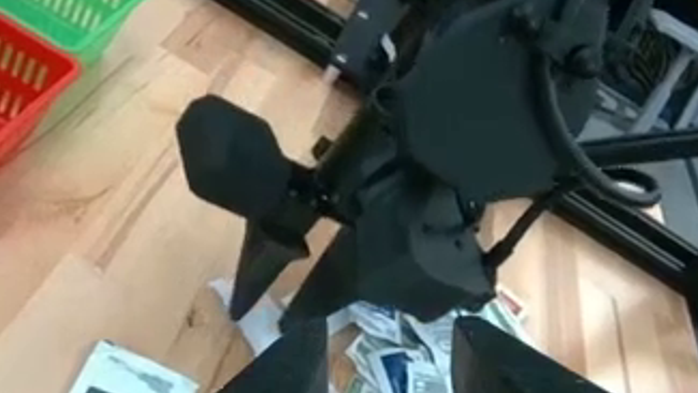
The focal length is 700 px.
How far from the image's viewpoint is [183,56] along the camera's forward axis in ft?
1.743

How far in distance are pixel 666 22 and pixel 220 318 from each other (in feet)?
6.508

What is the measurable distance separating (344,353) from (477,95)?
0.700 feet

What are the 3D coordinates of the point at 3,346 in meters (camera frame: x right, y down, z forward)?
(-0.155, 0.067, 0.304)

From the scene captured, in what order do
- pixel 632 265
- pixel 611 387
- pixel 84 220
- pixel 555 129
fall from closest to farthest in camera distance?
1. pixel 555 129
2. pixel 84 220
3. pixel 611 387
4. pixel 632 265

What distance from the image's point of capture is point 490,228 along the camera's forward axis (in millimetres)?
586

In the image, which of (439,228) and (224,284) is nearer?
(439,228)

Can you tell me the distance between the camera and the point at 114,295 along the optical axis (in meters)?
0.353

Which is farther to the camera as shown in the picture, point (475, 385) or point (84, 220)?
point (84, 220)

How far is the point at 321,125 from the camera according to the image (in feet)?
1.850

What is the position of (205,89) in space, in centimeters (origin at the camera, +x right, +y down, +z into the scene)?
(-10.7, -7.9, 51.6)

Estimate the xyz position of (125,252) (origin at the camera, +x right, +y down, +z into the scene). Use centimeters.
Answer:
(-12.2, 3.1, 37.5)

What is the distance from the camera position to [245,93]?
0.540 m

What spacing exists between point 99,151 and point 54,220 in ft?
0.216

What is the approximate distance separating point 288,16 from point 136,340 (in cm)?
37.4

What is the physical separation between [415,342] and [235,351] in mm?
121

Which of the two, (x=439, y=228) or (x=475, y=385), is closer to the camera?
(x=475, y=385)

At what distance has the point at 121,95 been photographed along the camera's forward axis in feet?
1.518

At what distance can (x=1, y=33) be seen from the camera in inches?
14.51

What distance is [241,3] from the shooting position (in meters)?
0.613

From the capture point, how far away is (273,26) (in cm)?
61.8

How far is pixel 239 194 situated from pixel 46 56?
5.86 inches

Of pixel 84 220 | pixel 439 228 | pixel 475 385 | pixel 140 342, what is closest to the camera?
pixel 475 385
